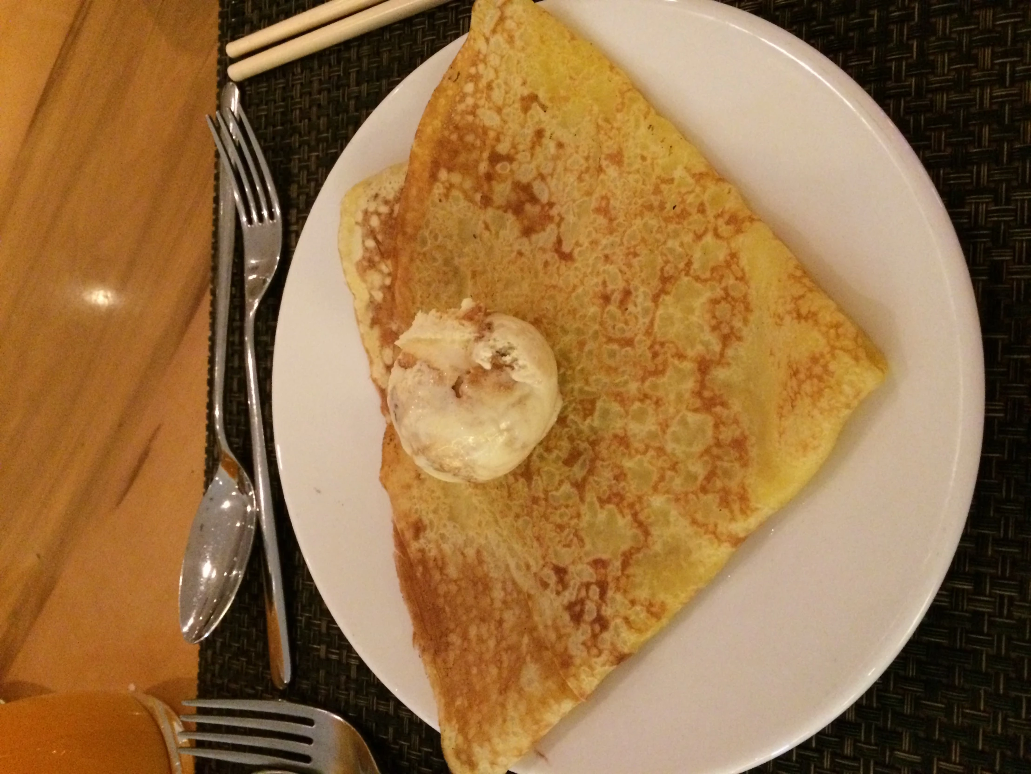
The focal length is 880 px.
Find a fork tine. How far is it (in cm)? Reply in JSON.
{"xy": [247, 741], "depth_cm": 30.8}
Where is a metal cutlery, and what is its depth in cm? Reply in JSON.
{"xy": [257, 283], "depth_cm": 32.1}
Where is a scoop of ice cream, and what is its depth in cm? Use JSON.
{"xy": [471, 391], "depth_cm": 24.6}
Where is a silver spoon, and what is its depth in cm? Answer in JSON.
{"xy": [229, 483], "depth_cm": 32.5}
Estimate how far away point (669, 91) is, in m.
0.237
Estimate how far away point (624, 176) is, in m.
0.241
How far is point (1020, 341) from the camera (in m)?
0.227
